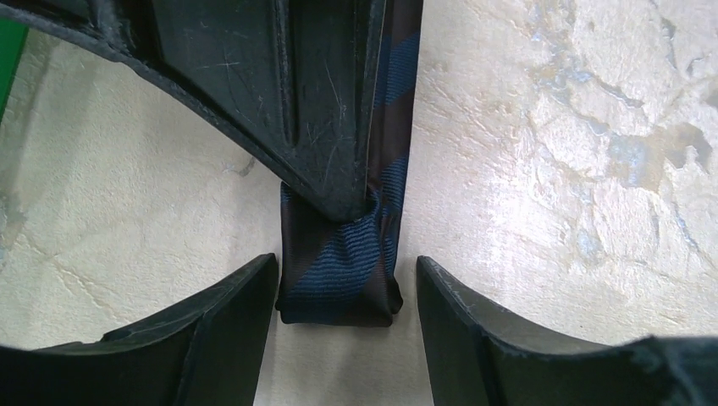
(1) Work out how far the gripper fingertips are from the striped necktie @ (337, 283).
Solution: 1.0 inches
